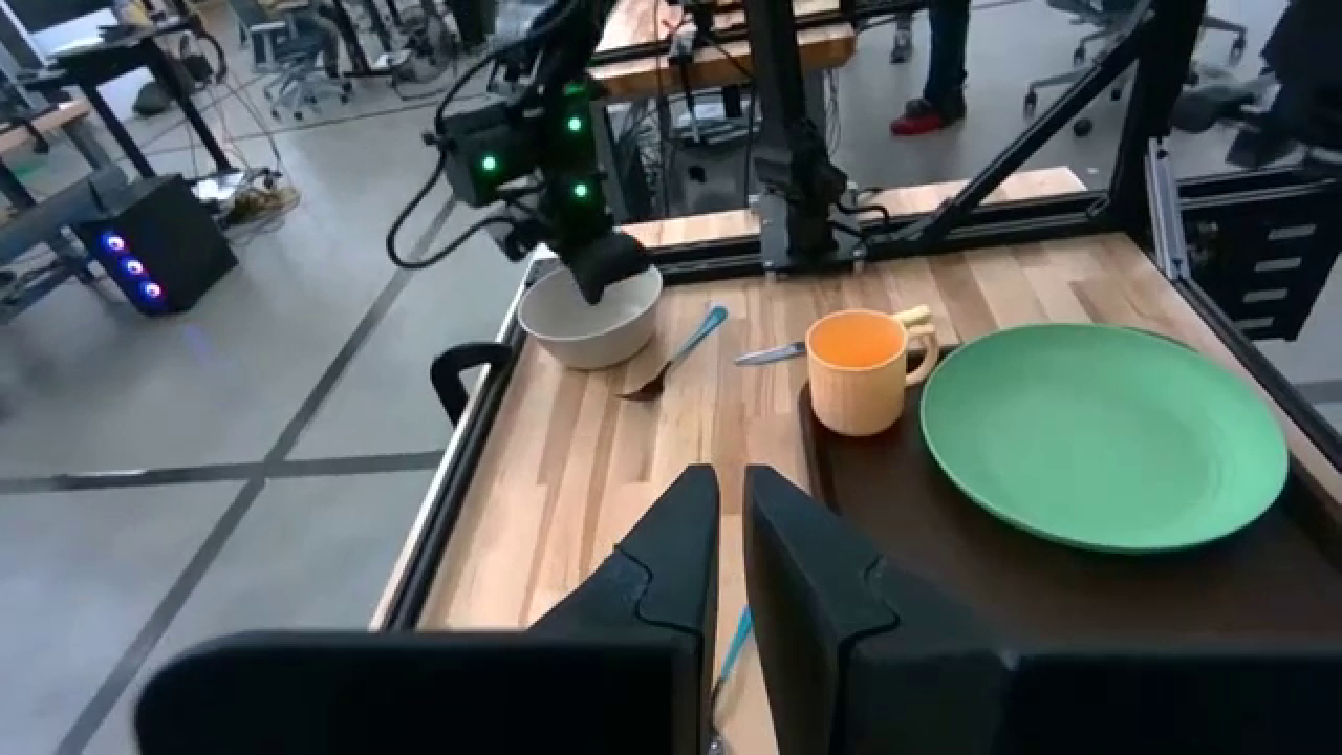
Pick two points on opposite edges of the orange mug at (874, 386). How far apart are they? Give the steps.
Real size ~ 11.1 cm
Edge pixels: (870, 311), (877, 433)
Size in the image = sqrt((877 - 870)**2 + (433 - 311)**2) = 122 px
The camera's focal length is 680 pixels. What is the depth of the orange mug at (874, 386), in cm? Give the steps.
Distance = focal length * real size / size in the image = 680 * 11.1 / 122 = 61.9 cm
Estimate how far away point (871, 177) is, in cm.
279.5
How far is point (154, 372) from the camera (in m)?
2.76
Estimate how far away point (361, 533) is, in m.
1.85
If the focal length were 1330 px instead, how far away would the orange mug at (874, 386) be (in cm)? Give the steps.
Distance = focal length * real size / size in the image = 1330 * 11.1 / 122 = 121.0 cm
